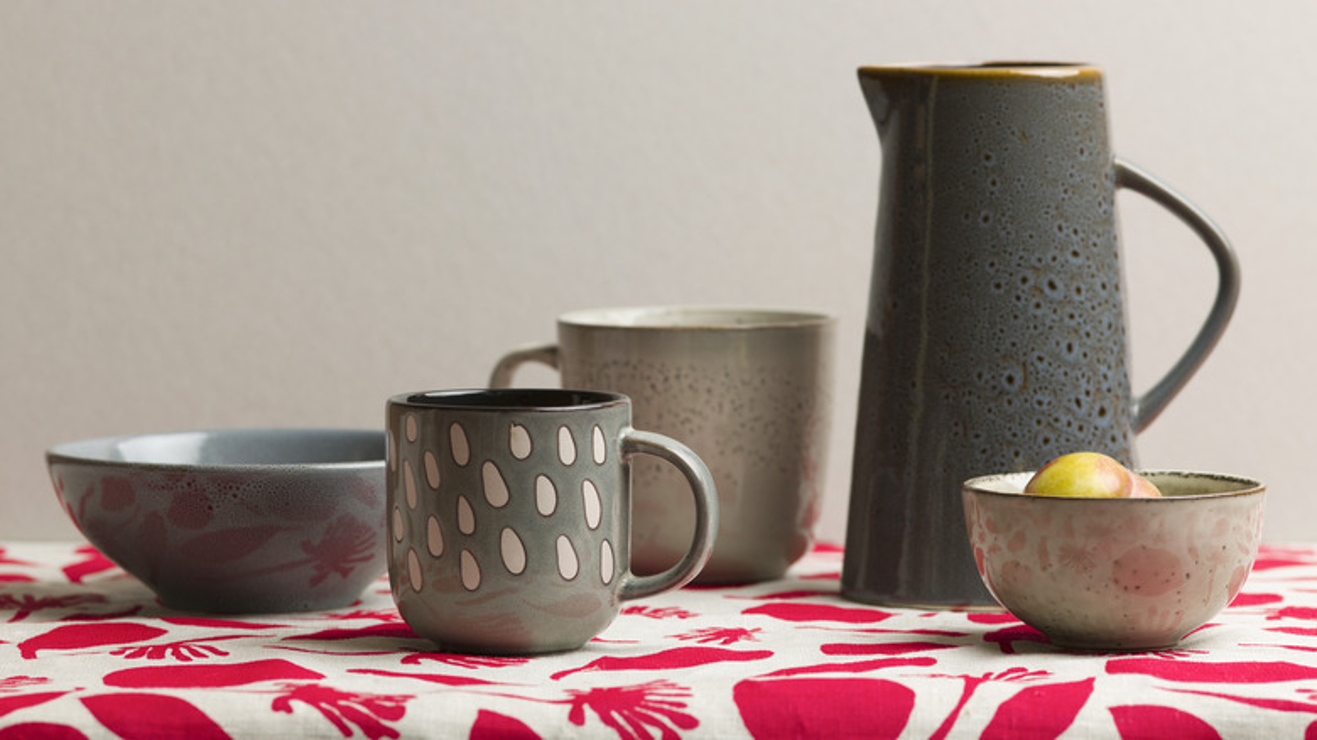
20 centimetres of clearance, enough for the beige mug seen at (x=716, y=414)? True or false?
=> True.
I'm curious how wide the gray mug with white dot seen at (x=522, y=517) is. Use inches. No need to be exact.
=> 4 inches.
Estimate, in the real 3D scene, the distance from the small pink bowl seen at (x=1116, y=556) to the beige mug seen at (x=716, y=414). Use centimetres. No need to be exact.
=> 22 centimetres.
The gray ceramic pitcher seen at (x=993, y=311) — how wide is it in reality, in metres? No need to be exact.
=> 0.13 metres.
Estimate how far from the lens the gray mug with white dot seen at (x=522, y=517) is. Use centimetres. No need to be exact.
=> 82 centimetres.
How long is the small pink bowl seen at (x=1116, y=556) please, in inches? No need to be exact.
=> 4 inches.
